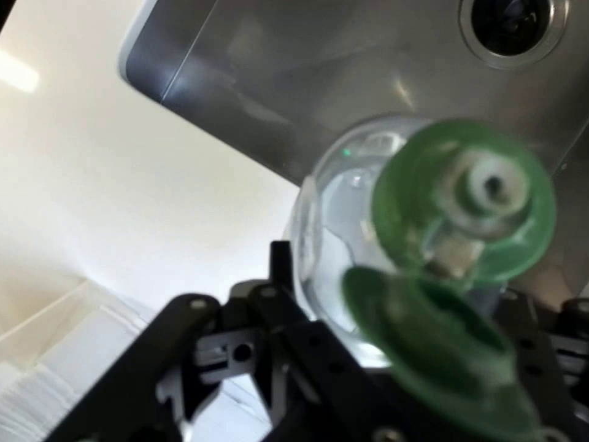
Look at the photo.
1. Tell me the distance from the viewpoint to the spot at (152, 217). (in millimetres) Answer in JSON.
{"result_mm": 344}
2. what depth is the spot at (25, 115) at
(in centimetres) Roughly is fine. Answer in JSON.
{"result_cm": 33}
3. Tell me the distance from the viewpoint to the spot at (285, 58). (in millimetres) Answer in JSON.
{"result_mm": 498}
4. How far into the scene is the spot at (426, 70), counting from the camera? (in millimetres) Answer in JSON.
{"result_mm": 510}
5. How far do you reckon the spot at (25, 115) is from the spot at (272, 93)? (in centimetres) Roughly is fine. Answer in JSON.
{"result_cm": 25}
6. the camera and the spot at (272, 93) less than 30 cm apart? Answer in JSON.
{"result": false}
